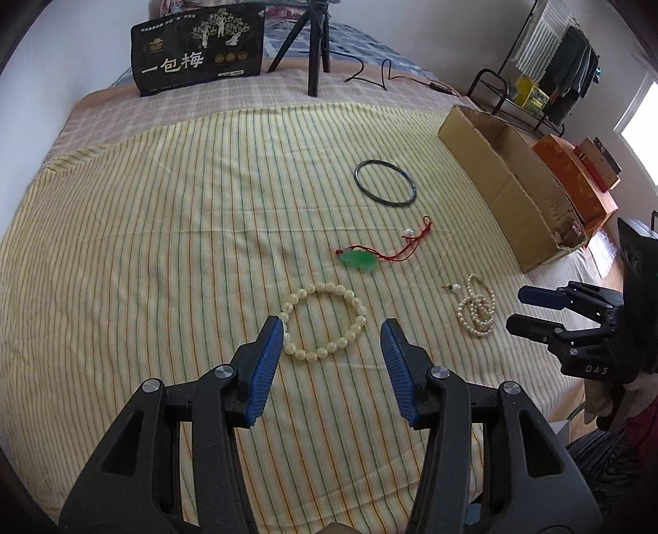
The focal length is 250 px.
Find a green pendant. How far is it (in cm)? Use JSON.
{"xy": [364, 260], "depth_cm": 20.0}
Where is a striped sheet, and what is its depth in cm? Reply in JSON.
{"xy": [149, 253], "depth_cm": 16.4}
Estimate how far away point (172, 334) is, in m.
0.143
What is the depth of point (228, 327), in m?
0.155
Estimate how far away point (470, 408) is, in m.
0.055
